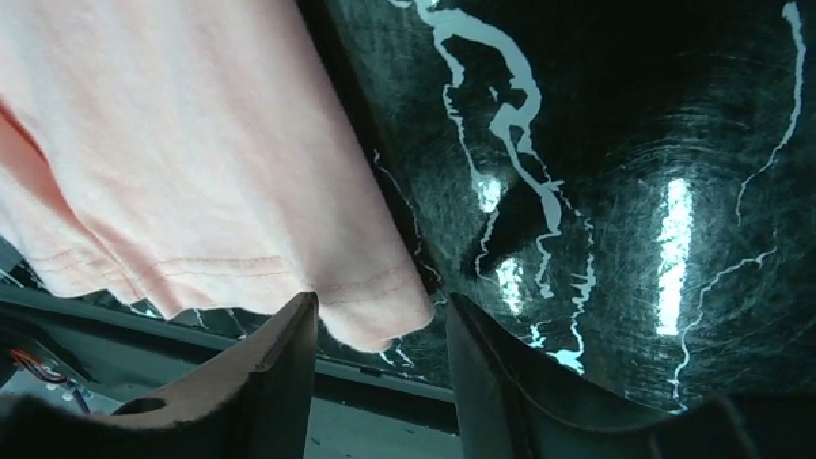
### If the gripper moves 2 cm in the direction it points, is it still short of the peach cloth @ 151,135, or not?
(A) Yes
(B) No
(A)

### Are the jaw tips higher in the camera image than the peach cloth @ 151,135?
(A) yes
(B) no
(B)

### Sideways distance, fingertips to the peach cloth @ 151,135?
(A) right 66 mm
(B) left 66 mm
(B)

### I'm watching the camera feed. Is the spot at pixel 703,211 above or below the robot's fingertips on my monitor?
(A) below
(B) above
(B)

